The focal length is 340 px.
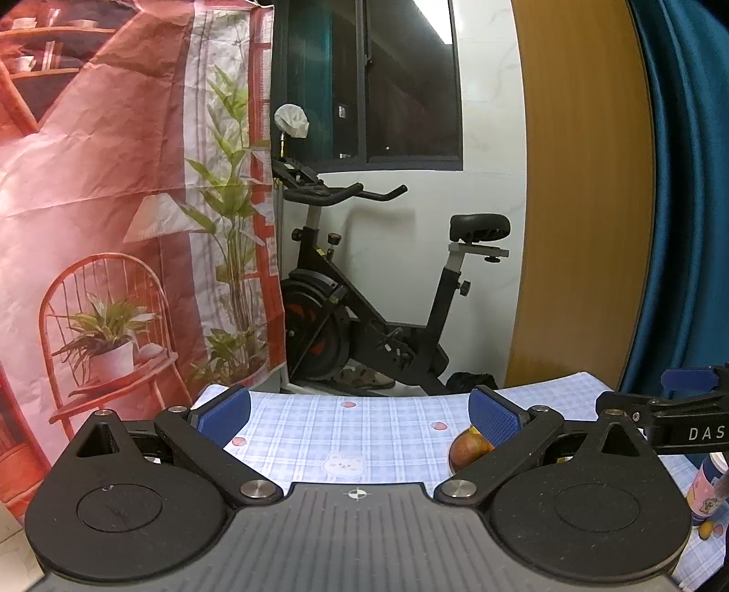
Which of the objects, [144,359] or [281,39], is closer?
[144,359]

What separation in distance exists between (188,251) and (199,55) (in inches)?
24.24

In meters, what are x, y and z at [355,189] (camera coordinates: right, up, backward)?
(-0.009, 0.341, -0.944)

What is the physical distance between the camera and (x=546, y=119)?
1.836 ft

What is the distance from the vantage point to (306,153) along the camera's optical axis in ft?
5.27

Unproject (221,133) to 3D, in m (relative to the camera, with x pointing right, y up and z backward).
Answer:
(-0.425, 0.542, -0.899)

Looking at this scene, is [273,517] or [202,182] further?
[202,182]

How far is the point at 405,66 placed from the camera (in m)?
1.24

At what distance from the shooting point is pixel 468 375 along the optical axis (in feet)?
4.56

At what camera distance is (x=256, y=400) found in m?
0.63

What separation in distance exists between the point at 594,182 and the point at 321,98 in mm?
1436

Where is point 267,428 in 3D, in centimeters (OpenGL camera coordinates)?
(-15.4, -20.4, -53.9)

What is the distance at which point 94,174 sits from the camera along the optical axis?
576 millimetres

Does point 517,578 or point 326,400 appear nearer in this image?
point 517,578

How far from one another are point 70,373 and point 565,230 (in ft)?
3.82

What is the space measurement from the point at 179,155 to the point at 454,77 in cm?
111.1

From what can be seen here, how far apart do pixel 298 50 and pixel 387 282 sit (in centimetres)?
138.4

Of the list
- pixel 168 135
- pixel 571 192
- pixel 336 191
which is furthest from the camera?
pixel 336 191

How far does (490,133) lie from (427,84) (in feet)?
1.23

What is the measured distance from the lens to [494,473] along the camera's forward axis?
0.06 m

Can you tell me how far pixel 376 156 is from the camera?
1.45m

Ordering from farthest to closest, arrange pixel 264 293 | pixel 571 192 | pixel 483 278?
pixel 483 278 → pixel 264 293 → pixel 571 192

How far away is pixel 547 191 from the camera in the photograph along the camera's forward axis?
1.998 feet
